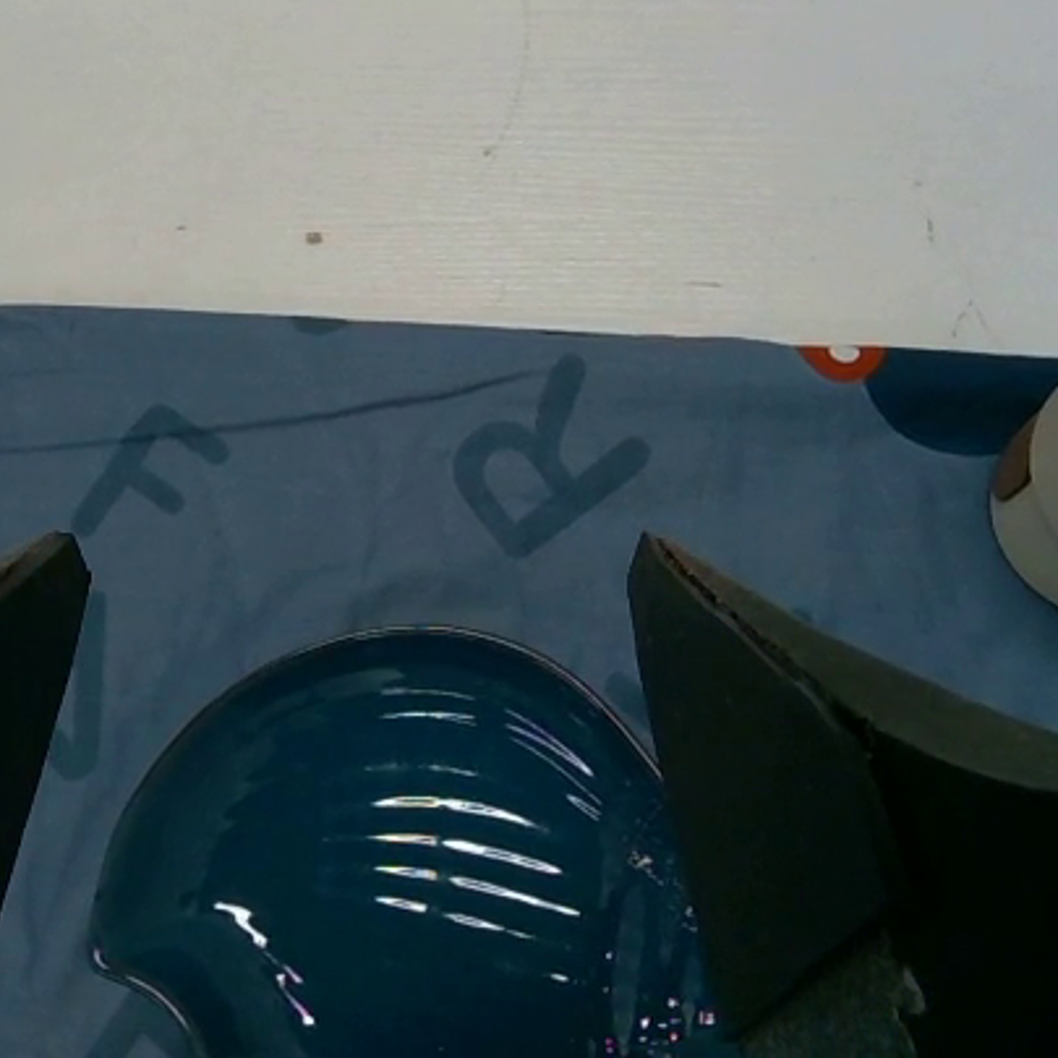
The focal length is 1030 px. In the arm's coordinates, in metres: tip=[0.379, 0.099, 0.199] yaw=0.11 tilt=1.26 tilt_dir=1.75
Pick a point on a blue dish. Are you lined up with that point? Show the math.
Blue dish: pixel (400, 850)
Spot straight below the gripper: (490, 697)
Error right in the picture ≈ -0.027 m
Error up in the picture ≈ -0.041 m
Picture right, in the arm's axes = (cos(yaw), sin(yaw)) = (cos(0.11), sin(0.11)) = (0.994, 0.110)
Picture up, in the arm's axes = (-sin(yaw), cos(yaw)) = (-0.110, 0.994)
Move = error right × picture right + error up × picture up = -0.027 × (0.994, 0.110) + (-0.041) × (-0.110, 0.994) = (-0.022, -0.044) m
New position = tip + move = (0.379, 0.099) + (-0.022, -0.044) = (0.357, 0.055) m
Distance to move = √((-0.022)² + (-0.044)²) = 0.049 m
Lined up (within 0.02 m)? 0.049 ≥ 0.02, so no
